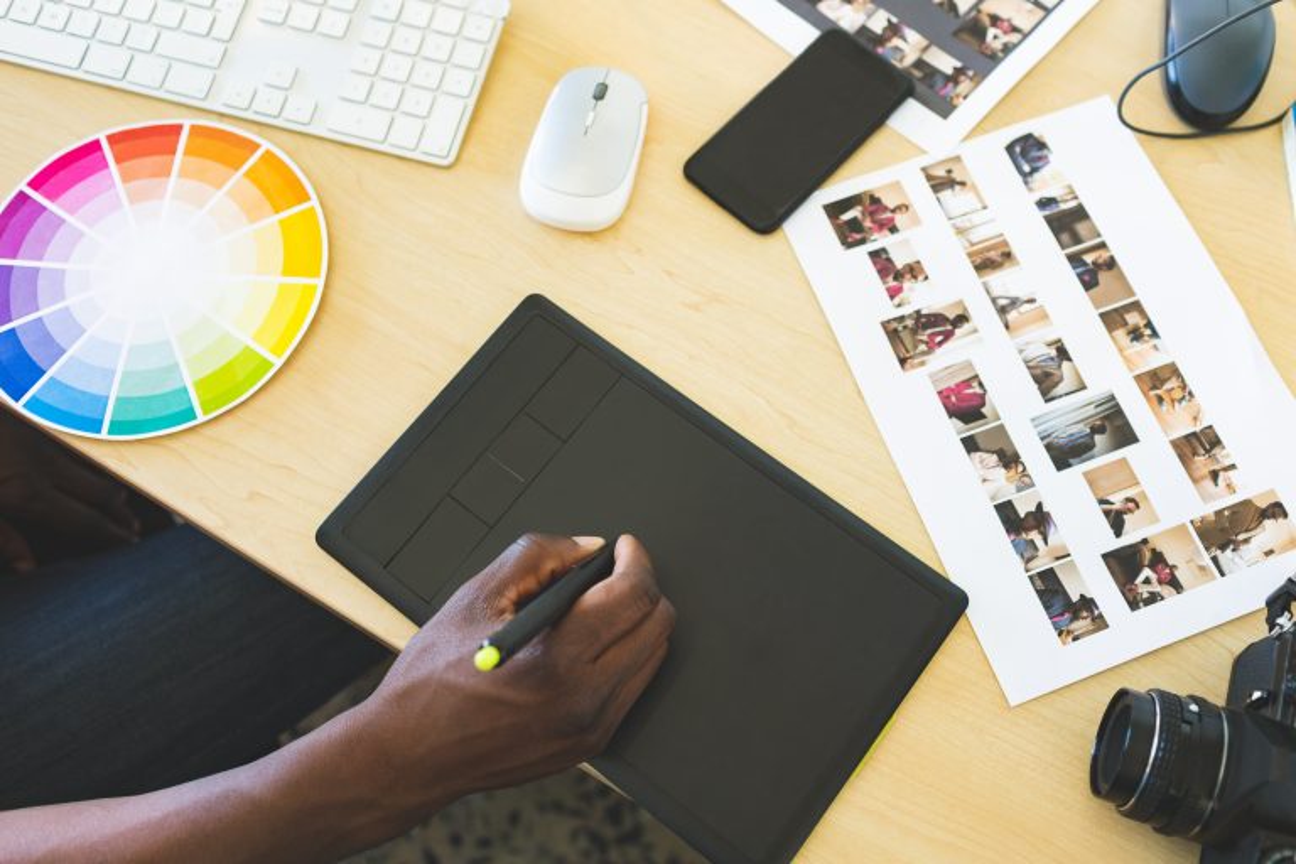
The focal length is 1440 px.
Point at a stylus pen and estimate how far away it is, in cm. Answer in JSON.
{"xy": [544, 611], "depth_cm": 69.2}
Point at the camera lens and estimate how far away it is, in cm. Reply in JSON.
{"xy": [1161, 760], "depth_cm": 70.3}
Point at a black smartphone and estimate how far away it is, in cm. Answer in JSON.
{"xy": [797, 130], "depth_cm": 85.2}
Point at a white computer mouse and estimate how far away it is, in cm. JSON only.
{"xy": [586, 151], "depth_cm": 82.1}
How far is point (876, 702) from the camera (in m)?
0.751
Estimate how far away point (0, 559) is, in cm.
110.0
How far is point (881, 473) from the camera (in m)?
0.800
